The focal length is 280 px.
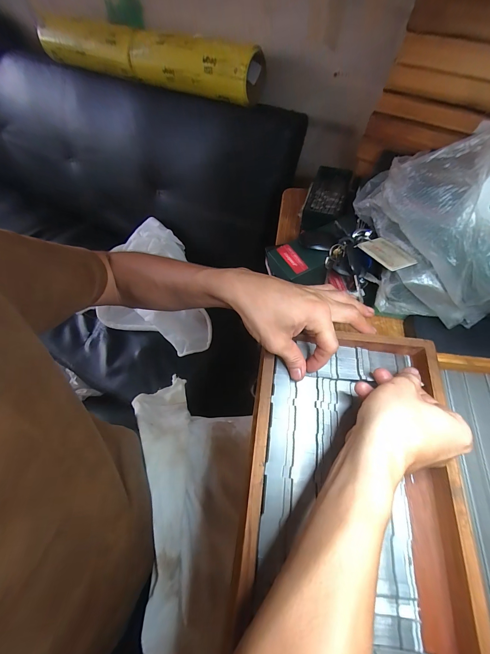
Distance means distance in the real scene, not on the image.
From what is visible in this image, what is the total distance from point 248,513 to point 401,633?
155 mm

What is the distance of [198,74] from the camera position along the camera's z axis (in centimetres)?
61.4

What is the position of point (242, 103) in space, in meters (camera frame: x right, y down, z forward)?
(-0.007, -0.507, 0.633)

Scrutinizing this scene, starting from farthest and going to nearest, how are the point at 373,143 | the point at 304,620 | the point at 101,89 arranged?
the point at 101,89 > the point at 373,143 > the point at 304,620

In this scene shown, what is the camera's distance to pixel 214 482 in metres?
0.516

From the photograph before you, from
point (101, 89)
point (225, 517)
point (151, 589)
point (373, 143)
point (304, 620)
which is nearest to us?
point (304, 620)

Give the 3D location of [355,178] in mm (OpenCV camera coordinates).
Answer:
(192, -258, 483)

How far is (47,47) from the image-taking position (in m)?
0.779

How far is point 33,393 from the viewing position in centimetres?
25.3

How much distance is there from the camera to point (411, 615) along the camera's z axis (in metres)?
0.236

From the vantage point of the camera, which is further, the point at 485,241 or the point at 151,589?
the point at 151,589

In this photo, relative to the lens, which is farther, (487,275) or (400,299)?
(400,299)

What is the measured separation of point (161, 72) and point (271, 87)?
0.266 metres

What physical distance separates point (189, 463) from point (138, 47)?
0.924 meters

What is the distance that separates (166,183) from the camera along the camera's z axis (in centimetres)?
83.2

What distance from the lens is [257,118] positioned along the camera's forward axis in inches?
25.10

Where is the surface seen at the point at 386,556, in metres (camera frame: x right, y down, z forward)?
(0.131, 0.211, 0.257)

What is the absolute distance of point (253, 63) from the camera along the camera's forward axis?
1.912ft

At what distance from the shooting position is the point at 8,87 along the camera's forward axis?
3.110 ft

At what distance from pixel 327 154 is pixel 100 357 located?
83.6 cm

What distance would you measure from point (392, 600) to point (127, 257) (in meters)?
0.460

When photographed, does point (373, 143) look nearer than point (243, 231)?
Yes

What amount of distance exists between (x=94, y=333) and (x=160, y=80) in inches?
27.21
